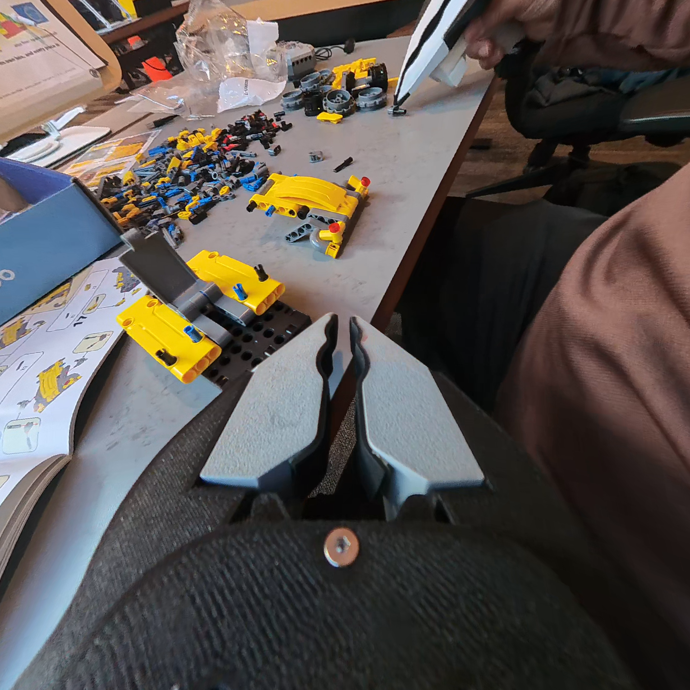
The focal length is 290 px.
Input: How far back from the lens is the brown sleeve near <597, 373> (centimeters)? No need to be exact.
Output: roughly 15 centimeters
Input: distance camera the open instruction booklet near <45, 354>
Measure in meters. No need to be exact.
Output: roughly 0.20 meters
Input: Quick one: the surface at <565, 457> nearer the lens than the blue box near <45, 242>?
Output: yep
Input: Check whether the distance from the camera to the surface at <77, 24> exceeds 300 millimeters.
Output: yep
